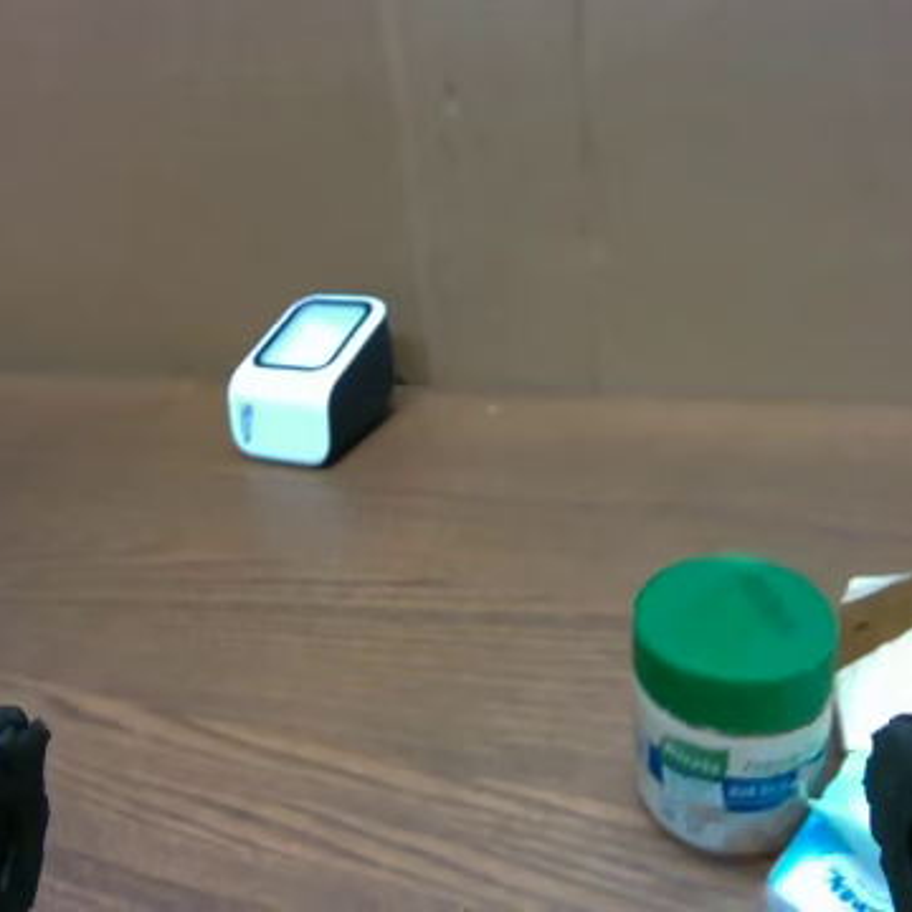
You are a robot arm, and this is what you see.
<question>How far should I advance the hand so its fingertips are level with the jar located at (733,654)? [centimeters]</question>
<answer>13.3 cm or so.</answer>
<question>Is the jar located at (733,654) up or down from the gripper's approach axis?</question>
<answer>The gripper should go down.</answer>
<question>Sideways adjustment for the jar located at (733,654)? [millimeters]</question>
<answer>Close to 78 mm to the right.</answer>
